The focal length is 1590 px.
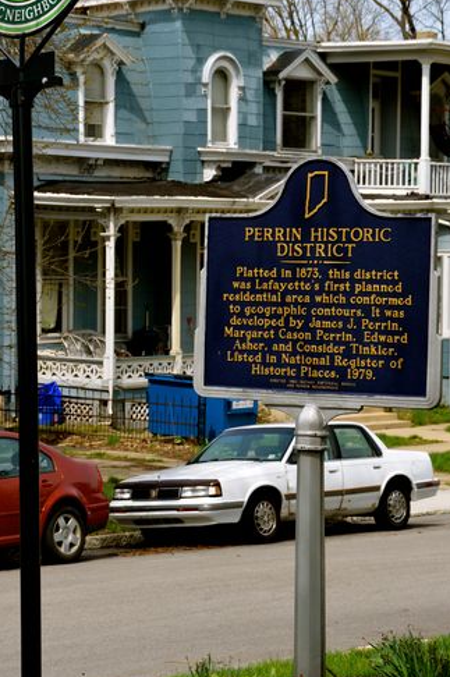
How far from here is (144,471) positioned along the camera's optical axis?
24.5 metres

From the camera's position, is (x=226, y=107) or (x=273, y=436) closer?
(x=273, y=436)

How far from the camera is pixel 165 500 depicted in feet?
60.9

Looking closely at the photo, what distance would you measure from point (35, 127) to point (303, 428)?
71.6 ft

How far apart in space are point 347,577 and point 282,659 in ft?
15.9

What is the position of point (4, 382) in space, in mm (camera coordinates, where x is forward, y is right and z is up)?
(32103, -4431, -883)

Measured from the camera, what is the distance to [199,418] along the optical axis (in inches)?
1115

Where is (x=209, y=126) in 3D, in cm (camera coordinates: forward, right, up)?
(3483, -34, 465)

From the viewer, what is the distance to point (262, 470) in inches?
742

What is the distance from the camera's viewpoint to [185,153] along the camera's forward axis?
3471 cm

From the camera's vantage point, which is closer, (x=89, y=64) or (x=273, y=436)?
(x=273, y=436)

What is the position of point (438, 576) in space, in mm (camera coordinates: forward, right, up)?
(15923, 2118, -2360)

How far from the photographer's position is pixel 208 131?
34798mm

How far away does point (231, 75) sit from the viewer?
35.3m

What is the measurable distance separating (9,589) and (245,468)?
448 centimetres

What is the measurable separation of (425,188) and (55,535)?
20411 millimetres

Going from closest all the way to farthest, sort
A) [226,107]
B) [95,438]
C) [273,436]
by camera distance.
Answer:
[273,436], [95,438], [226,107]

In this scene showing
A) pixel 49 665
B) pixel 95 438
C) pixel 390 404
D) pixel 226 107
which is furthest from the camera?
pixel 226 107

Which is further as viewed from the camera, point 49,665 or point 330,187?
point 49,665

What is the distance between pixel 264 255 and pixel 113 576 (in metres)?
8.12

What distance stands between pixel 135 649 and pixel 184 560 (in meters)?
5.70

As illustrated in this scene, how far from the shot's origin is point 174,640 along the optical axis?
481 inches

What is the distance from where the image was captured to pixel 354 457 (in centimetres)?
2002
